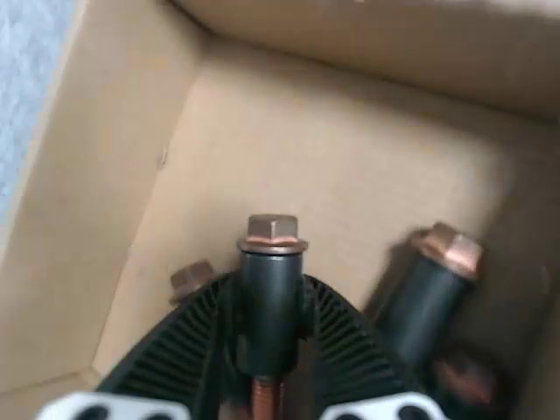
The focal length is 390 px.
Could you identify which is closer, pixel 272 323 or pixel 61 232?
pixel 272 323

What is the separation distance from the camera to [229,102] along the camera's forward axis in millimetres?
159

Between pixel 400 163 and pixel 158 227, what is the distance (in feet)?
0.339

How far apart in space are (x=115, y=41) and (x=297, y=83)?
62 mm

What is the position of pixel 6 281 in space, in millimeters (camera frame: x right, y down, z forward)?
(-93, 23, 129)

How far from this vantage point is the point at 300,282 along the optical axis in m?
0.118

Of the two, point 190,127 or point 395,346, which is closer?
point 395,346

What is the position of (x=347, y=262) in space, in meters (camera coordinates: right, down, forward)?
(0.019, 0.018, 0.132)

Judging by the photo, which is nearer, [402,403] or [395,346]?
[402,403]

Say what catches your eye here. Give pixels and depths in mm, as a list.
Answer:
- cardboard box (106, 220): 155 mm

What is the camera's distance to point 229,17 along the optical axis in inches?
5.41

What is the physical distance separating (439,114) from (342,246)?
5.2cm

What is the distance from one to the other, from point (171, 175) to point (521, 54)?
0.131m

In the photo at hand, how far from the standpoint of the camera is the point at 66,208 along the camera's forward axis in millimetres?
138

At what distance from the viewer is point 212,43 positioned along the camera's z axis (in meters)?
0.165

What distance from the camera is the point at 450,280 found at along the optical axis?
0.353 ft

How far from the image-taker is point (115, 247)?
16.4 centimetres

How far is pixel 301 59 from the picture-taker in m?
0.147
